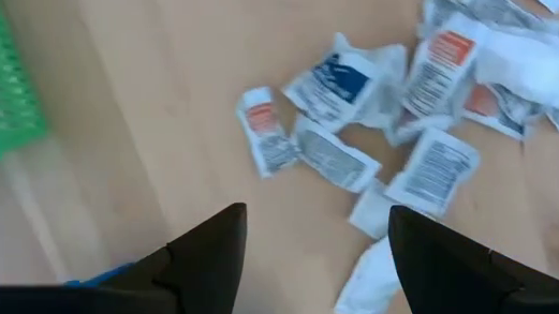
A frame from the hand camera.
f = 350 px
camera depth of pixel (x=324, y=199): 22.8 cm
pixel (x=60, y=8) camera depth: 22.2 cm
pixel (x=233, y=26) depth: 21.6 cm
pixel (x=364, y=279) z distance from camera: 23.2 cm
